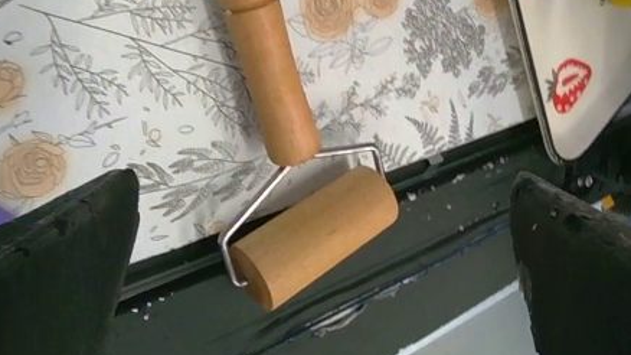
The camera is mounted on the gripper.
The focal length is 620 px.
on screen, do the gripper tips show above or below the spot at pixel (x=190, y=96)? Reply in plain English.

The gripper tips appear below the spot at pixel (x=190, y=96) in the photo.

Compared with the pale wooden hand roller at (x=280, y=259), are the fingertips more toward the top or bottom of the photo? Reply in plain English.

The fingertips are nearer the top of the photo than the pale wooden hand roller at (x=280, y=259).

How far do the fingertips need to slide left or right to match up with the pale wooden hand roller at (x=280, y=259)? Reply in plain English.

Taken left-right from the claw, the pale wooden hand roller at (x=280, y=259) is located 2.2 cm to the left.

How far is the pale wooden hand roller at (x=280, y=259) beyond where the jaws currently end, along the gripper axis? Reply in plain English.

Ignoring sideways offset, the pale wooden hand roller at (x=280, y=259) is ahead of the fingertips along the gripper's axis by 6.2 cm.

